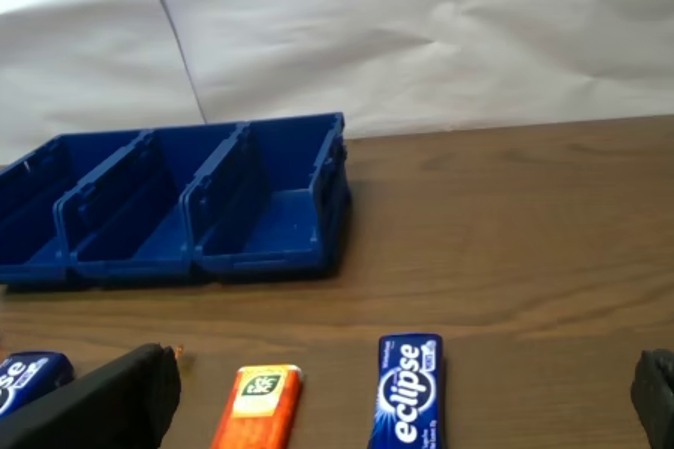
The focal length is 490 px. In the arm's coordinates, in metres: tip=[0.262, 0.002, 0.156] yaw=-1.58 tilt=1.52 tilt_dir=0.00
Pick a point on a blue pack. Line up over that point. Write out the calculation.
Blue pack: pixel (408, 418)
Spot straight below the gripper: below the picture
Gap right in the picture ~ -0.019 m
Gap up in the picture ~ 0.089 m
Picture right, in the arm's axes = (cos(yaw), sin(yaw)) = (cos(-1.58), sin(-1.58)) = (-0.009, -1.000)
Picture up, in the arm's axes = (-sin(yaw), cos(yaw)) = (1.000, -0.009)
Move = gap right * picture right + gap up * picture up = -0.019 * (-0.009, -1.000) + 0.089 * (1.000, -0.009) = (0.089, 0.018) m
New position = tip + move = (0.262, 0.002) + (0.089, 0.018) = (0.351, 0.020) m
Distance to move = sqrt(0.089**2 + 0.018**2) = 0.091 m
Already lined up (within 0.02 m)? 0.091 >= 0.02, so no
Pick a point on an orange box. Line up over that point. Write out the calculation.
Orange box: pixel (252, 436)
Spot straight below the gripper: below the picture
Gap right in the picture ~ -0.103 m
Gap up in the picture ~ 0.086 m
Picture right, in the arm's axes = (cos(yaw), sin(yaw)) = (cos(-1.58), sin(-1.58)) = (-0.009, -1.000)
Picture up, in the arm's axes = (-sin(yaw), cos(yaw)) = (1.000, -0.009)
Move = gap right * picture right + gap up * picture up = -0.103 * (-0.009, -1.000) + 0.086 * (1.000, -0.009) = (0.087, 0.102) m
New position = tip + move = (0.262, 0.002) + (0.087, 0.102) = (0.349, 0.104) m
Distance to move = sqrt(0.087**2 + 0.102**2) = 0.134 m
Already lined up (within 0.02 m)? 0.134 >= 0.02, so no
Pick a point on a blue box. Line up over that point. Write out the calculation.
Blue box: pixel (198, 201)
Spot straight below the gripper: below the picture
Gap right in the picture ~ -0.180 m
Gap up in the picture ~ 0.249 m
Picture right, in the arm's axes = (cos(yaw), sin(yaw)) = (cos(-1.58), sin(-1.58)) = (-0.009, -1.000)
Picture up, in the arm's axes = (-sin(yaw), cos(yaw)) = (1.000, -0.009)
Move = gap right * picture right + gap up * picture up = -0.180 * (-0.009, -1.000) + 0.249 * (1.000, -0.009) = (0.251, 0.178) m
New position = tip + move = (0.262, 0.002) + (0.251, 0.178) = (0.513, 0.180) m
Distance to move = sqrt(0.251**2 + 0.178**2) = 0.308 m
Already lined up (within 0.02 m)? 0.308 >= 0.02, so no
